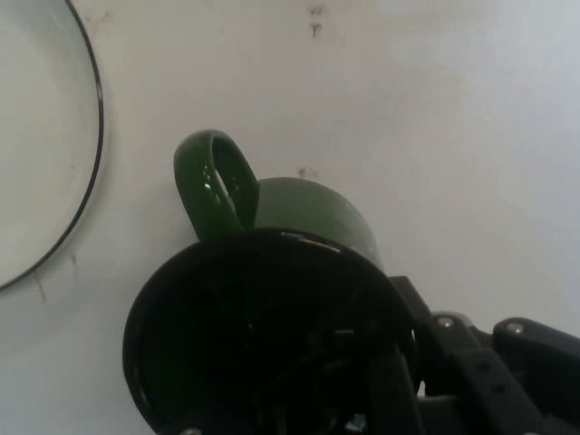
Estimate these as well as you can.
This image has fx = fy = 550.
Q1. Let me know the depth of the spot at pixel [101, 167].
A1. About 28.9 cm.

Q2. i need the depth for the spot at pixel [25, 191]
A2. About 29.2 cm.

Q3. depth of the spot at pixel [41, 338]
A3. About 30.5 cm.

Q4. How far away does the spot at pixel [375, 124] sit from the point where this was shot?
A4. About 27.0 cm.

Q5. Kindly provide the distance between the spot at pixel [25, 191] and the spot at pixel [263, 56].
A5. About 14.4 cm.

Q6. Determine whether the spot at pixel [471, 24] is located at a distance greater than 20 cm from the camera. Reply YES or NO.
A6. YES.

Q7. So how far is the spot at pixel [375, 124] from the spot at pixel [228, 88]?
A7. About 7.6 cm.

